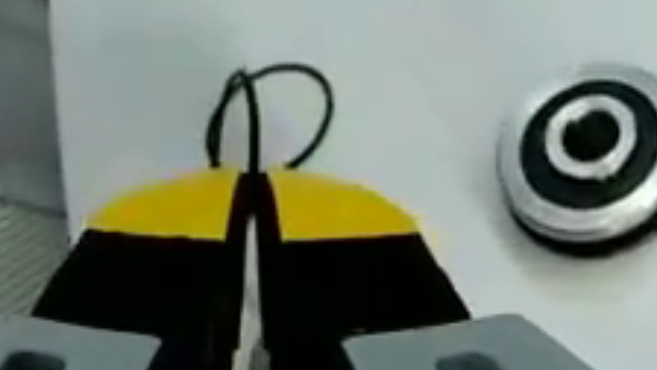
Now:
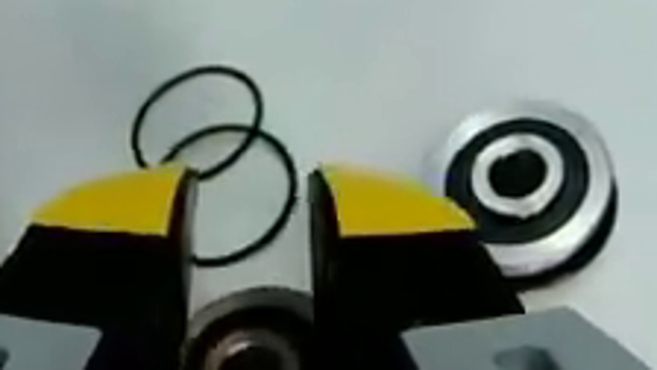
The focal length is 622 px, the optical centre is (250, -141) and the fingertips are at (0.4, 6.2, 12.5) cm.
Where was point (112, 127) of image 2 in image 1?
[187, 131]
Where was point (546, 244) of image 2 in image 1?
[622, 206]
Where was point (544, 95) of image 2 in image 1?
[611, 57]
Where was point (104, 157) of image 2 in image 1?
[177, 161]
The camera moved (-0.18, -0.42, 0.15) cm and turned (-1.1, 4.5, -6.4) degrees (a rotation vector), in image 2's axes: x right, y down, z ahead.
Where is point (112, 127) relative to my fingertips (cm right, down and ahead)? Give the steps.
Same point in image 1: (187, 131)
Lens distortion: too large to triangulate
Estimated depth ≈ 18.6 cm
Right of the camera ≈ -4.5 cm
Down from the camera ≈ 8.7 cm
From the fingertips = (right, down, depth) - fingertips = (-4.5, 8.7, 18.6) - (0.4, 6.2, 12.5) = (-4.9, 2.5, 6.1) cm
Would the fingertips close on that exact spot? no
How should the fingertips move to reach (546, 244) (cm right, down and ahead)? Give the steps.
Same point in image 1: (622, 206)
Lens distortion: large, but it has little effect on this depth
Without the rotation = (622, 206) rotated by (1.1, -4.5, 6.4) degrees = (518, 212)
Parallax in y = 212 - 244 = -32 px
Pixels from centre = 212 - (-141) = 353 px
Depth = (focal length × move down - pixels from centre × move ahead) / parallax = (622 × (-0.42) - 353 × 0.15) / (-32) = (-261.24 - 52.95) / (-32) = -314.19 / (-32) = 9.8 cm
Right of the camera ≈ 6.0 cm
Down from the camera ≈ 7.8 cm
From the fingertips = (right, down, depth) - fingertips = (6.0, 7.8, 9.8) - (0.4, 6.2, 12.5) = (5.6, 1.6, -2.7) cm
Would the fingertips close on that exact spot? no
